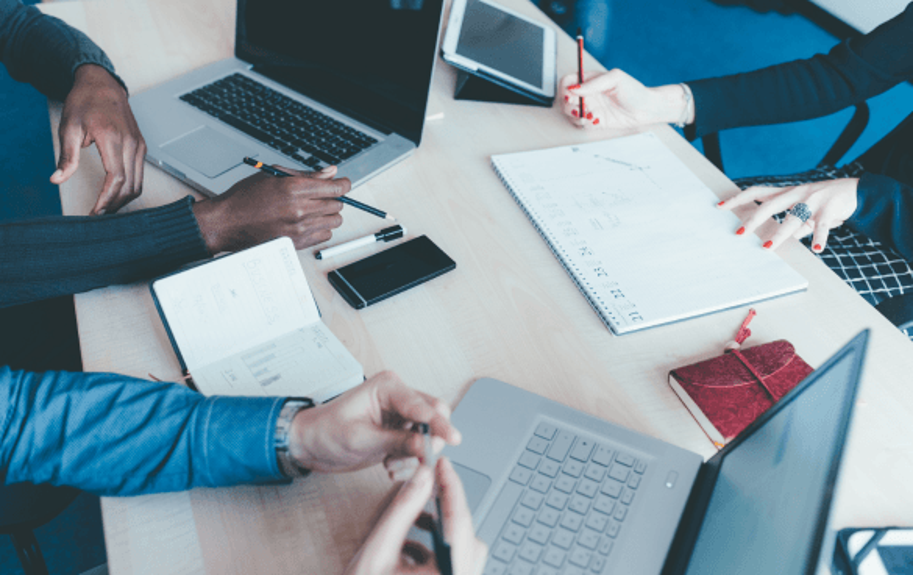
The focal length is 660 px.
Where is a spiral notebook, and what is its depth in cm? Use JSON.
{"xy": [642, 233], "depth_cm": 74.6}
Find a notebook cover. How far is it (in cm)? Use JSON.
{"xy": [738, 386], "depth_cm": 59.7}
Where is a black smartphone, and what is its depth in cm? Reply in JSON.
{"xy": [390, 272], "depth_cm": 69.8}
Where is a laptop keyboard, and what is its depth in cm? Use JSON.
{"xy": [280, 121], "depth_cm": 86.3}
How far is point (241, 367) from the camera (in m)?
0.603
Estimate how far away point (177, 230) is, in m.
0.674
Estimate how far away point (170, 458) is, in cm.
52.6
